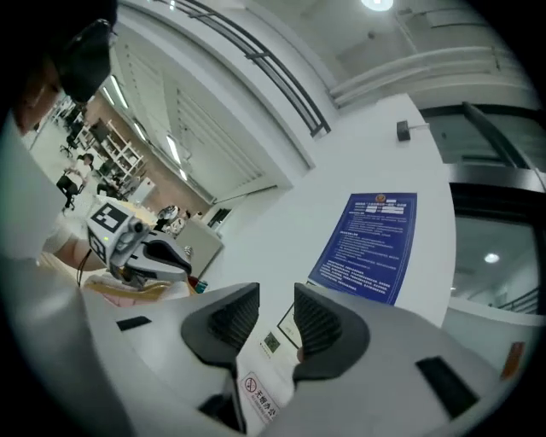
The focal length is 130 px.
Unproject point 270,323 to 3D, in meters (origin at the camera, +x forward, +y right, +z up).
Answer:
(0.419, -0.024, -0.399)

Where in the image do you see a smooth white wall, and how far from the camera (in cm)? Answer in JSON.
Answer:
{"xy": [257, 230], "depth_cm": 106.4}

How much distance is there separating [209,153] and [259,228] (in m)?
2.155

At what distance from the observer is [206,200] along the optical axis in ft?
18.424

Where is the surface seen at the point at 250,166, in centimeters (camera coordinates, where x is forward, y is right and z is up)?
(187.8, -40.9, 81.8)

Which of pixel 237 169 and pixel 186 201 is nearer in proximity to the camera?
pixel 237 169

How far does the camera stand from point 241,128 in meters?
0.895

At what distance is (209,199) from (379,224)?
21.118ft

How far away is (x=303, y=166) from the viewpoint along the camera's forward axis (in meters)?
1.203

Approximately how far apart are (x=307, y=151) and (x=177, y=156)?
2.972 metres

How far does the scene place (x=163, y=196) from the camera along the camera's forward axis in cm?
453.5

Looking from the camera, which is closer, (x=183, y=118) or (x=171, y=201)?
(x=183, y=118)

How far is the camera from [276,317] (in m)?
0.424

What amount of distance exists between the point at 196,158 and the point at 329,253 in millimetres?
3639

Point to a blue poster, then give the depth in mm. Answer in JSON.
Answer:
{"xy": [369, 248], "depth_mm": 377}

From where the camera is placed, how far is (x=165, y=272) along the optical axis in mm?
155

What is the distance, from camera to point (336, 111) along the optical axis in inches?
79.47

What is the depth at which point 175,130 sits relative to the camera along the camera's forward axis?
1848 millimetres

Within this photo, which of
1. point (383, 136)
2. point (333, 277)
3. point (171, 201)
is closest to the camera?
point (333, 277)
